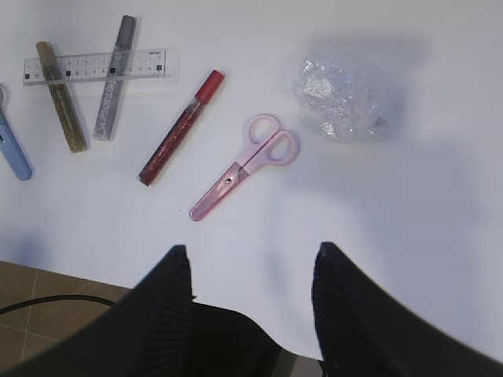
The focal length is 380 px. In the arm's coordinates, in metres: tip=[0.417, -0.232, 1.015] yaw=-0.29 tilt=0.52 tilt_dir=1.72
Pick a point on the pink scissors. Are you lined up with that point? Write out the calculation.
Pink scissors: pixel (257, 155)
Spot straight below the gripper: (305, 211)
Offset right in the picture: about -0.045 m
Offset up in the picture: about 0.051 m
Picture right, in the arm's axes = (cos(yaw), sin(yaw)) = (cos(-0.29), sin(-0.29)) = (0.958, -0.286)
Picture up, in the arm's axes = (-sin(yaw), cos(yaw)) = (0.286, 0.958)
Move = offset right * picture right + offset up * picture up = -0.045 * (0.958, -0.286) + 0.051 * (0.286, 0.958) = (-0.029, 0.062) m
New position = tip + move = (0.417, -0.232) + (-0.029, 0.062) = (0.388, -0.170) m
Length of the move = sqrt((-0.029)^2 + 0.062^2) = 0.068 m
Lined up (within 0.02 m)? 0.068 >= 0.02, so no
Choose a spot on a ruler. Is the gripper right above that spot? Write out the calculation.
Ruler: pixel (145, 63)
Spot straight below the gripper: (305, 211)
Offset right in the picture: about -0.159 m
Offset up in the picture: about 0.147 m
Picture right, in the arm's axes = (cos(yaw), sin(yaw)) = (cos(-0.29), sin(-0.29)) = (0.958, -0.286)
Picture up, in the arm's axes = (-sin(yaw), cos(yaw)) = (0.286, 0.958)
Move = offset right * picture right + offset up * picture up = -0.159 * (0.958, -0.286) + 0.147 * (0.286, 0.958) = (-0.110, 0.186) m
New position = tip + move = (0.417, -0.232) + (-0.110, 0.186) = (0.307, -0.046) m
Length of the move = sqrt((-0.110)^2 + 0.186^2) = 0.216 m
Lined up (within 0.02 m)? 0.216 >= 0.02, so no
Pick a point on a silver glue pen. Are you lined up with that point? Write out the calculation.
Silver glue pen: pixel (108, 105)
Spot straight below the gripper: (305, 211)
Offset right in the picture: about -0.197 m
Offset up in the picture: about 0.105 m
Picture right, in the arm's axes = (cos(yaw), sin(yaw)) = (cos(-0.29), sin(-0.29)) = (0.958, -0.286)
Picture up, in the arm's axes = (-sin(yaw), cos(yaw)) = (0.286, 0.958)
Move = offset right * picture right + offset up * picture up = -0.197 * (0.958, -0.286) + 0.105 * (0.286, 0.958) = (-0.159, 0.157) m
New position = tip + move = (0.417, -0.232) + (-0.159, 0.157) = (0.258, -0.075) m
Length of the move = sqrt((-0.159)^2 + 0.157^2) = 0.223 m
Lined up (within 0.02 m)? 0.223 >= 0.02, so no
